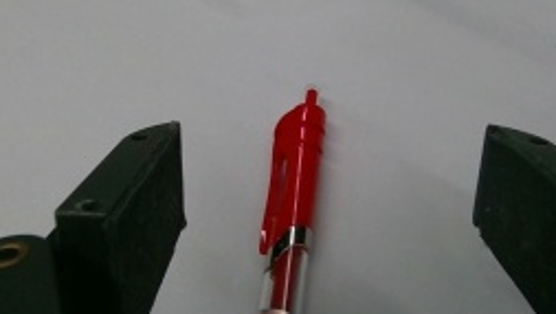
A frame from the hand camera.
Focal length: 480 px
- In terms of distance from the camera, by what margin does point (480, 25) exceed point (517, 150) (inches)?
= 3.8
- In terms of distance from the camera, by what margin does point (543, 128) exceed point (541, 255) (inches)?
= 2.9
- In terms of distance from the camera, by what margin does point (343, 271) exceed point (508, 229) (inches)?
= 1.8
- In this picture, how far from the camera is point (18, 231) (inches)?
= 6.0
